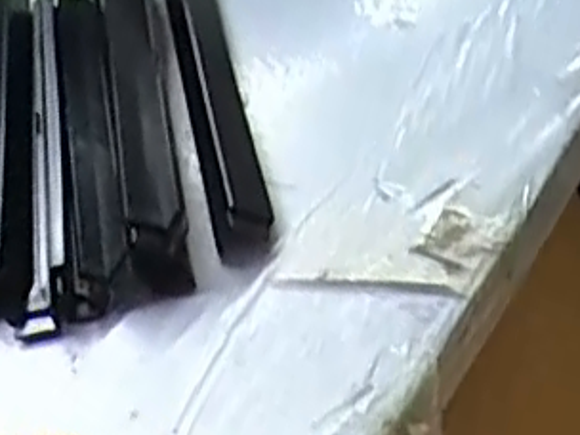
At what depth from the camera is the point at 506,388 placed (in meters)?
0.670

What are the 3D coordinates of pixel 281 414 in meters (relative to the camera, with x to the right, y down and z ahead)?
(-0.003, 0.061, 0.343)

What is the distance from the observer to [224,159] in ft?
1.378

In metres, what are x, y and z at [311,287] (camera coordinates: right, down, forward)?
(0.008, 0.024, 0.383)

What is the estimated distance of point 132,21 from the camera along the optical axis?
0.498 m

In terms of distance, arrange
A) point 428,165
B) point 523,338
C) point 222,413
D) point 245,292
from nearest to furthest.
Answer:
point 222,413 < point 245,292 < point 428,165 < point 523,338

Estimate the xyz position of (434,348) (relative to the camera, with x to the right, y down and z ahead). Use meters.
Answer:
(0.047, 0.042, 0.359)

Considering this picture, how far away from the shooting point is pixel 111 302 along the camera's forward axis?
1.260 ft

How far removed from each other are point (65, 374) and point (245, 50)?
0.478 metres

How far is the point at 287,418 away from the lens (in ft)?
1.119

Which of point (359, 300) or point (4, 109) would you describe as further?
point (4, 109)

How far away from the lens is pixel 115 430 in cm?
35.1

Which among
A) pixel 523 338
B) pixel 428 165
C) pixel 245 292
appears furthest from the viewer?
pixel 523 338

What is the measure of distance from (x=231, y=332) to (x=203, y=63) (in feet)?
0.488

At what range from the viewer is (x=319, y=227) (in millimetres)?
406

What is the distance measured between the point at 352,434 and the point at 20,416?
0.108 m

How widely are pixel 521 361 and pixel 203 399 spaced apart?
0.336 m

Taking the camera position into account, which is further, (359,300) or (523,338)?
(523,338)

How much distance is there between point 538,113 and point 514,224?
0.084 meters

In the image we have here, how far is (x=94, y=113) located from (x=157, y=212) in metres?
0.076

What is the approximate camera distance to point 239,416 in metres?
0.345

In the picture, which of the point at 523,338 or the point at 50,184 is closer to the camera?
the point at 50,184

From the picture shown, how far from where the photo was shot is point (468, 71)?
0.486m
